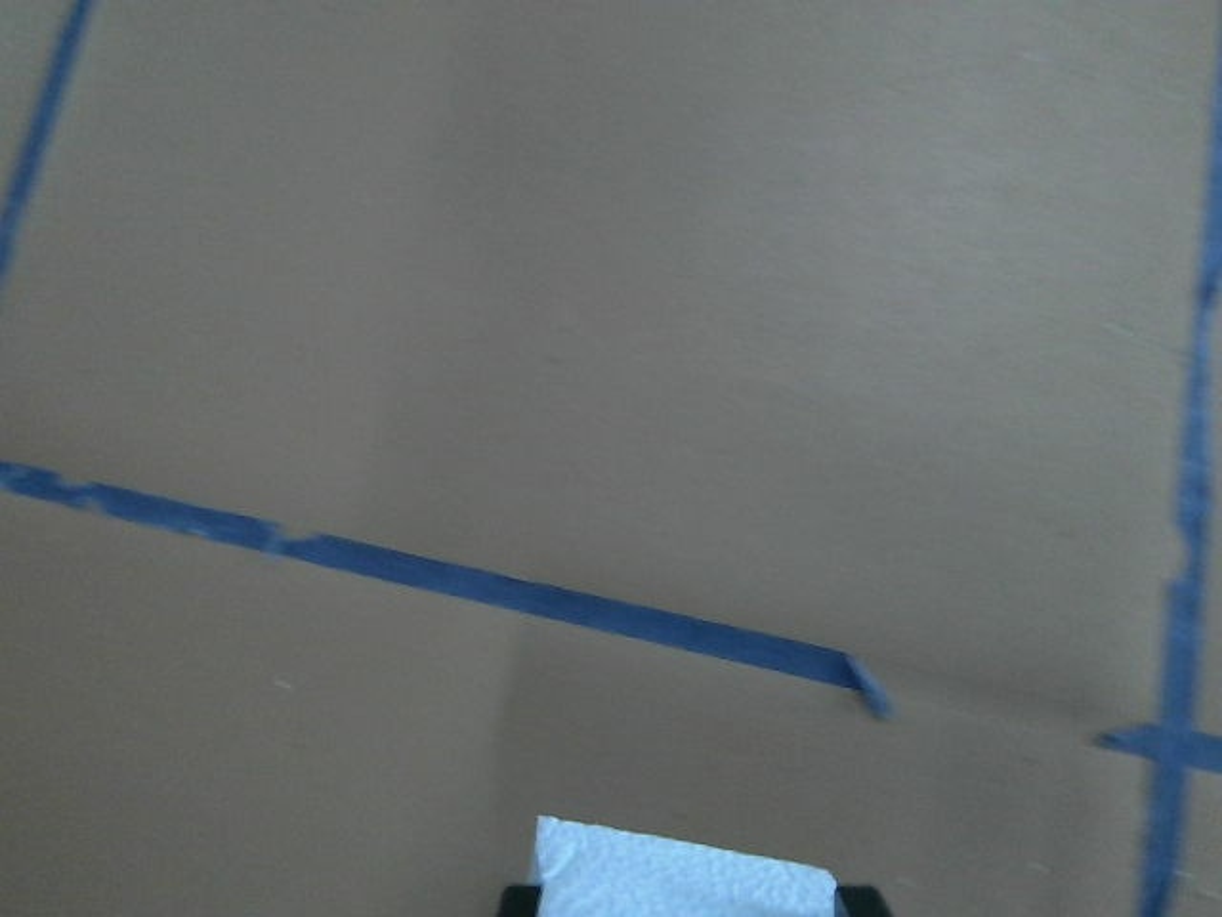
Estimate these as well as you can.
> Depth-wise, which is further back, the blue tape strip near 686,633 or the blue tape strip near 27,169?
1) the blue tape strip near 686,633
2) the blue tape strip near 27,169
2) the blue tape strip near 27,169
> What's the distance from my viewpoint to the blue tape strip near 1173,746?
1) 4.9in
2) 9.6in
2) 9.6in
